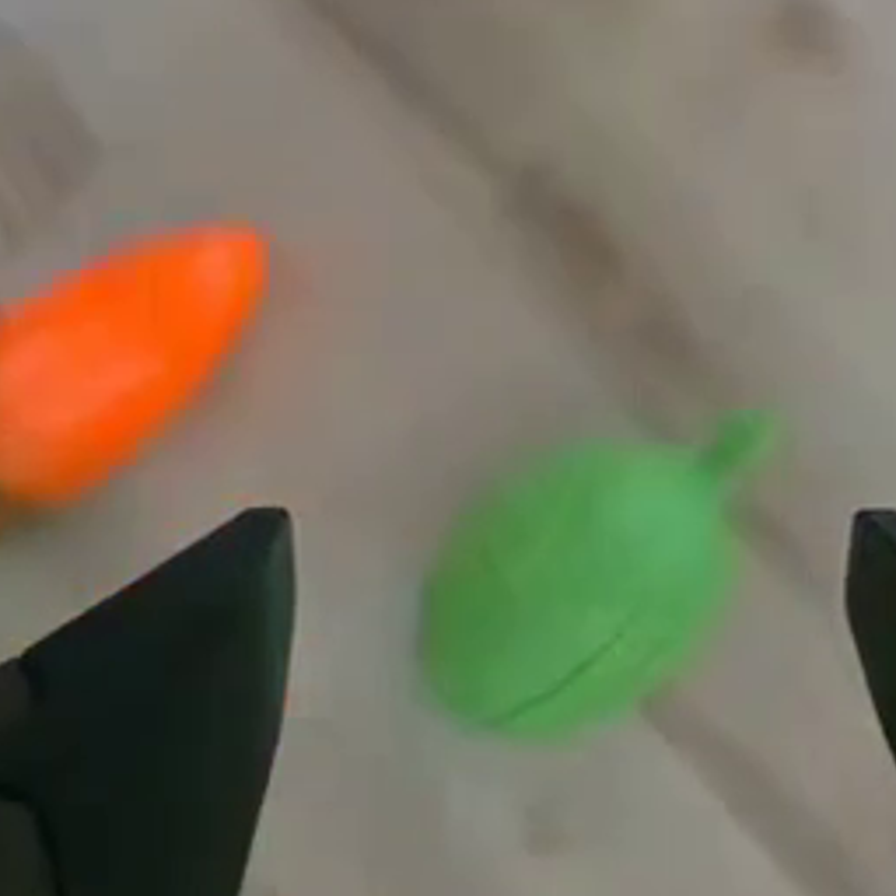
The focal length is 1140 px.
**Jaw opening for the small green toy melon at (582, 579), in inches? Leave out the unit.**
2.4

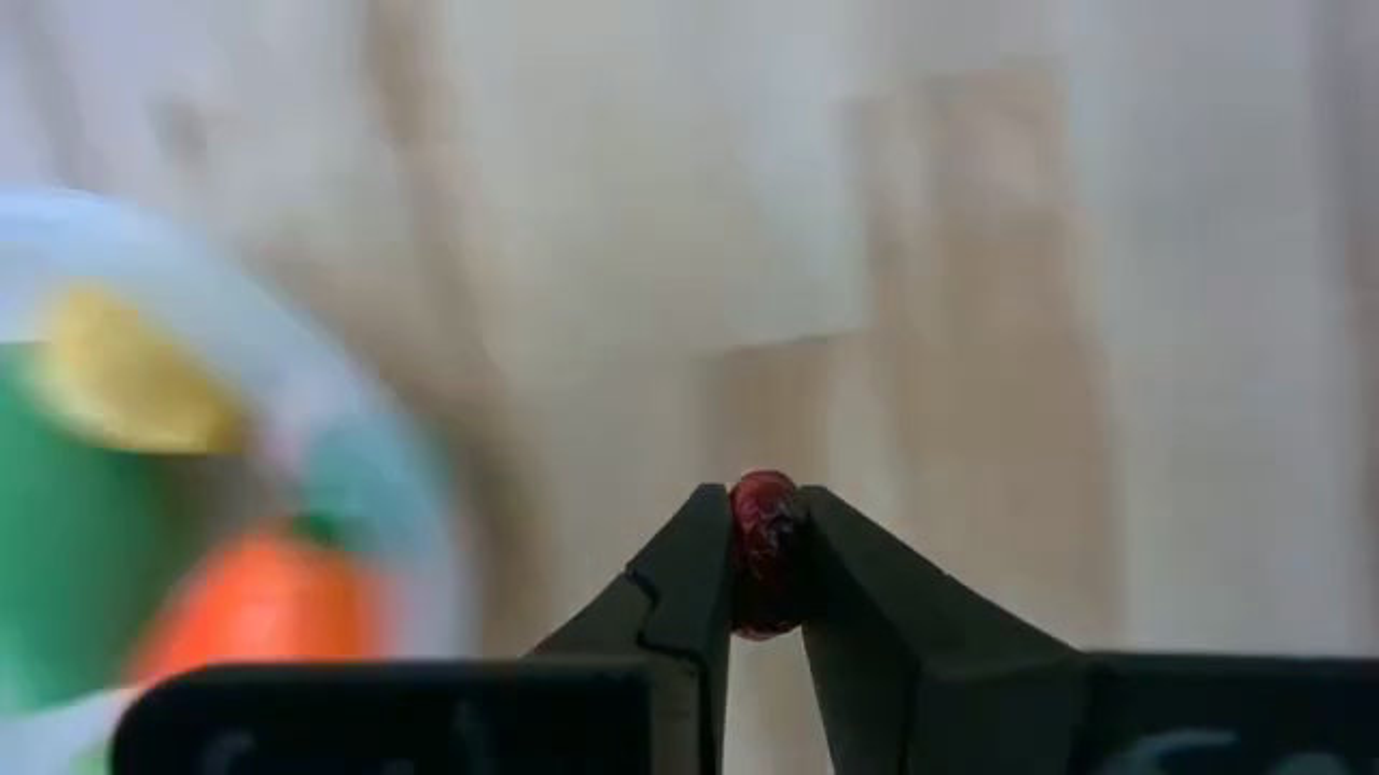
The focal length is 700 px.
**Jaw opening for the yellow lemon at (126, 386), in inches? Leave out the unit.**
1.9

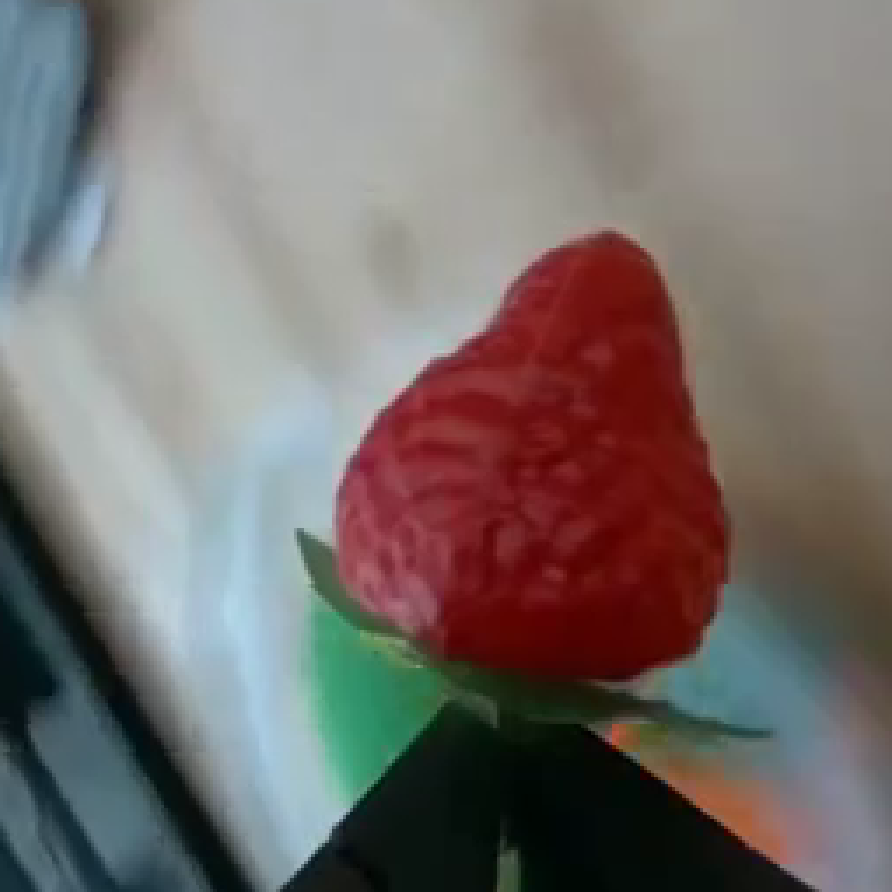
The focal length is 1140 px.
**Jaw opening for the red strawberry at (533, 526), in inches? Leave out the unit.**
1.3

